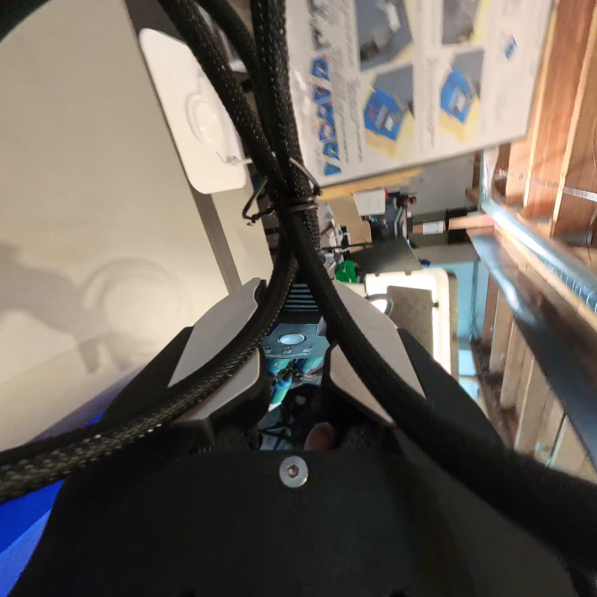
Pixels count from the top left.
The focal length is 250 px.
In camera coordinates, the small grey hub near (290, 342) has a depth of 13.8 cm.
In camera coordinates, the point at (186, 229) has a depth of 42.6 cm.
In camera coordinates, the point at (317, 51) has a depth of 38.8 cm.
